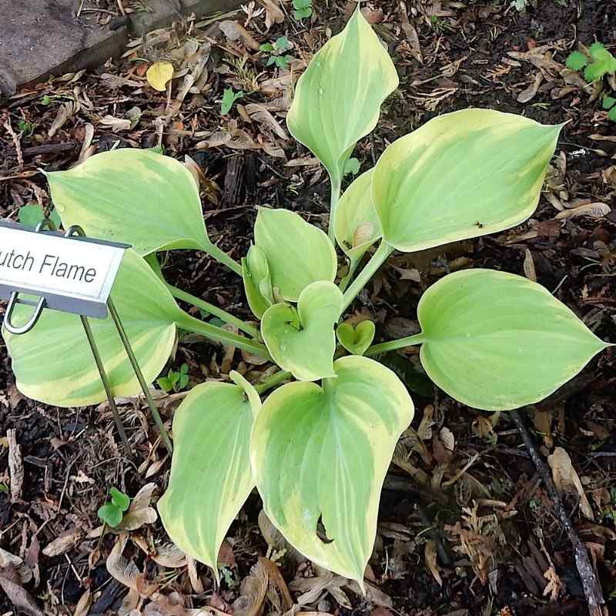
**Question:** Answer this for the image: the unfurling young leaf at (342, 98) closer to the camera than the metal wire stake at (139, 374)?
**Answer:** nope

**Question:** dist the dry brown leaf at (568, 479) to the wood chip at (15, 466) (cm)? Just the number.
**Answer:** 37.8

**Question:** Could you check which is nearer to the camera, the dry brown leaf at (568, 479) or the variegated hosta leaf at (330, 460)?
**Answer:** variegated hosta leaf

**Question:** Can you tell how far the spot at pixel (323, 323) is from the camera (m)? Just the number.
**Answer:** 0.581

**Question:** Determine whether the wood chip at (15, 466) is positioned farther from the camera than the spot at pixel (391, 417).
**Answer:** yep

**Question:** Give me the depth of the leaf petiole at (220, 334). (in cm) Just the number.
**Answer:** 64.3

